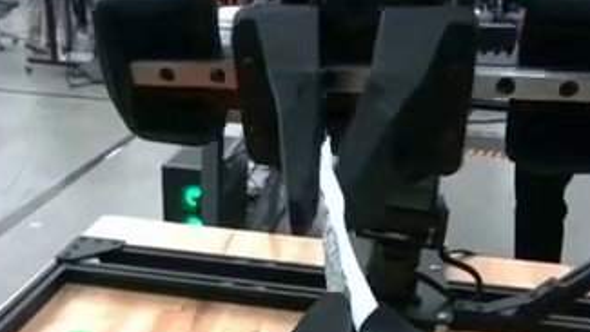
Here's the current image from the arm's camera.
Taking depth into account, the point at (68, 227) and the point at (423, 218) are 258.2 centimeters apart.
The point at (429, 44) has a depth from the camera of 17.3 centimeters.
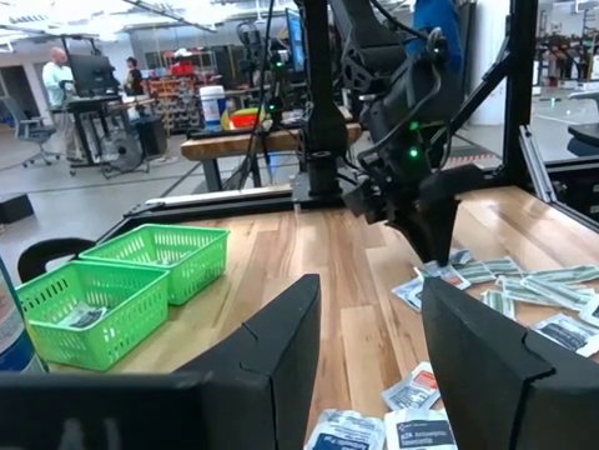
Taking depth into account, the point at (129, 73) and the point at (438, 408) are 524.9 centimeters apart.
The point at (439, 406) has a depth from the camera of 29.1 centimeters.
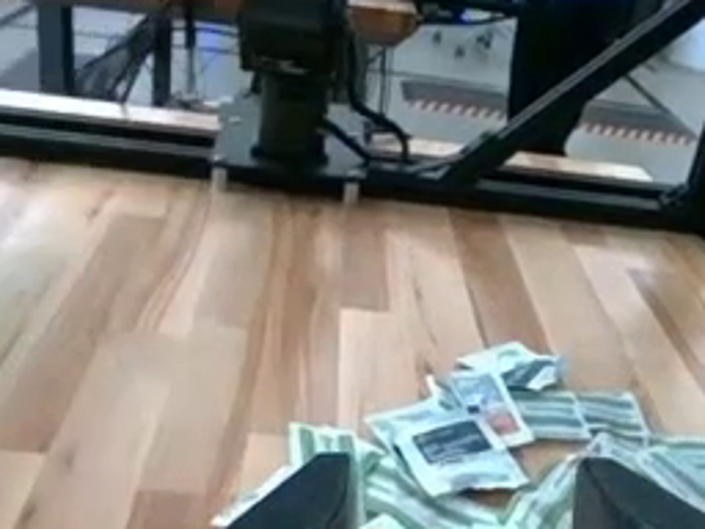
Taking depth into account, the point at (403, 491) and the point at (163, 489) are 10.9 centimeters apart.
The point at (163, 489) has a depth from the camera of 39.6 centimeters.
